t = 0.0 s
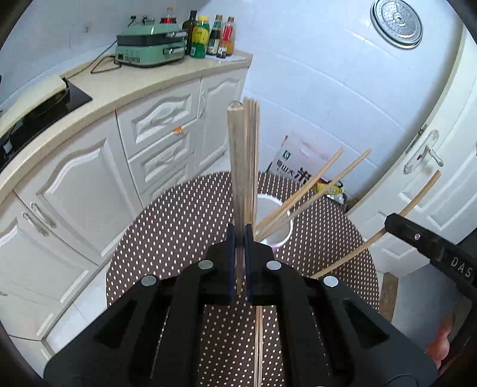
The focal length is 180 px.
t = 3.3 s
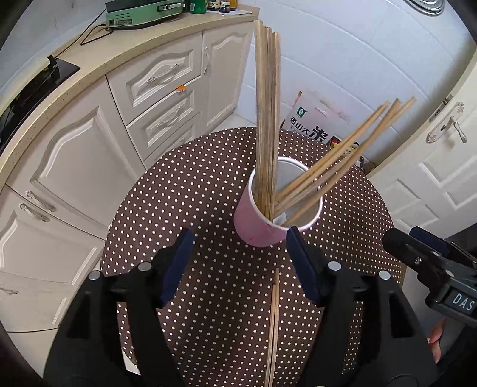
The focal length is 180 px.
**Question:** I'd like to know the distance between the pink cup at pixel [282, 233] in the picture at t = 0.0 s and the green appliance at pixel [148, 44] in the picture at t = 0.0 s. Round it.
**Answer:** It comes to 75 cm.

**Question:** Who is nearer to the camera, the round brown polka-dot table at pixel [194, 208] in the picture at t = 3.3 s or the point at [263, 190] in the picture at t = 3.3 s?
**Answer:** The closer one is the point at [263, 190] in the picture at t = 3.3 s.

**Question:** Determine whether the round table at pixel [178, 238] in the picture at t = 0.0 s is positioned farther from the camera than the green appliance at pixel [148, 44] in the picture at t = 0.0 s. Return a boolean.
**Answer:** False

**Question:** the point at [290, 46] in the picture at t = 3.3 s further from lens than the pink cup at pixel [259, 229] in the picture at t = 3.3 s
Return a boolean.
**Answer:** True

